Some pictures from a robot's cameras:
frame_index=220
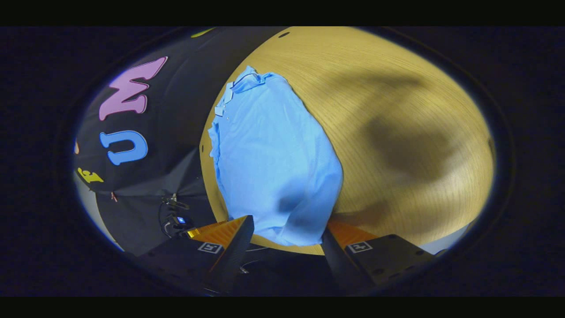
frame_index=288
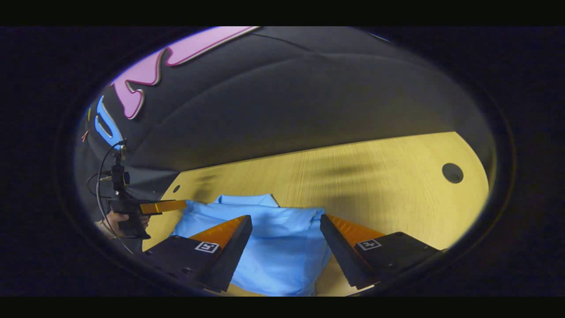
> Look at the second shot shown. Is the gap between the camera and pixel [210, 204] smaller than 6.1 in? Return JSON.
{"estimate": false}
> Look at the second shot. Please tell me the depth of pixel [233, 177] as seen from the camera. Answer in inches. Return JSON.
{"estimate_in": 13.5}
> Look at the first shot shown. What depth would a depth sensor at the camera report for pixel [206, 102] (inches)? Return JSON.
{"estimate_in": 19.3}
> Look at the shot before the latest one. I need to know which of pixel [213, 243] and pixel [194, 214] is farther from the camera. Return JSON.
{"estimate": "pixel [194, 214]"}
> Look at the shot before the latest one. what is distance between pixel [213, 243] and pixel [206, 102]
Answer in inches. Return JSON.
{"estimate_in": 27.1}
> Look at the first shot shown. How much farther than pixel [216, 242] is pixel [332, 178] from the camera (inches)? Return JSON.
{"estimate_in": 2.1}
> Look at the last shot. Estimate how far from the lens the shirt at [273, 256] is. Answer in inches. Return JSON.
{"estimate_in": 6.3}
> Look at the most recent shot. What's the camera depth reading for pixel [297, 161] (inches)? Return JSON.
{"estimate_in": 11.4}
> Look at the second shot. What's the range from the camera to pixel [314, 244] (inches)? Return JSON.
{"estimate_in": 6.0}
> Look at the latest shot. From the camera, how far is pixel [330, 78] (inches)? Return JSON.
{"estimate_in": 5.1}
